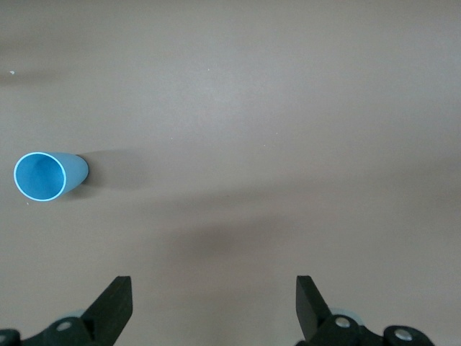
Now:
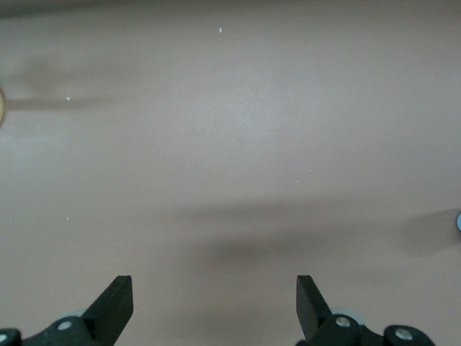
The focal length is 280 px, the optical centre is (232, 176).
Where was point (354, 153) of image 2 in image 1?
[317, 114]
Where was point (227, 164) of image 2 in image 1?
[194, 133]
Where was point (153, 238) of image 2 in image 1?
[124, 215]
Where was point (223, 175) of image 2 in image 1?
[191, 144]
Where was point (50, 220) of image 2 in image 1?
[7, 207]
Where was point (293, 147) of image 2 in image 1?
[259, 111]
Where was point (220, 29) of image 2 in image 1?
out of view
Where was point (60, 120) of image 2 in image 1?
[5, 96]
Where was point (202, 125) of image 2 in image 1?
[165, 95]
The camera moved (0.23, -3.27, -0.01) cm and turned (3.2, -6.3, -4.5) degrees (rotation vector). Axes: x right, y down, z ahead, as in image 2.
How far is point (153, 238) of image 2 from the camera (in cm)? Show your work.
In image 1: (124, 215)
Lens distortion: small
Without the rotation = (124, 215) rotated by (-3.2, 6.3, 4.5) degrees = (154, 222)
Shift in y = 222 − 238 = -16 px
Pixels from centre = 222 − 176 = 46 px
Depth = (focal length × move down − pixels from centre × move ahead) ÷ shift = (280 × (-3.27) − 46 × (-0.01)) ÷ (-16) = (-915.6 − (-0.46)) ÷ (-16) = -915.14 ÷ (-16) = 57.2 cm
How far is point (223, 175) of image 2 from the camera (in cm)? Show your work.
In image 1: (191, 144)
Lens distortion: small
Without the rotation = (191, 144) rotated by (-3.2, 6.3, 4.5) degrees = (224, 158)
Shift in y = 158 − 175 = -17 px
Pixels from centre = 158 − 176 = -18 px
Depth = (focal length × move down − pixels from centre × move ahead) ÷ shift = (280 × (-3.27) − (-18) × (-0.01)) ÷ (-17) = (-915.6 − 0.18) ÷ (-17) = -915.78 ÷ (-17) = 53.9 cm
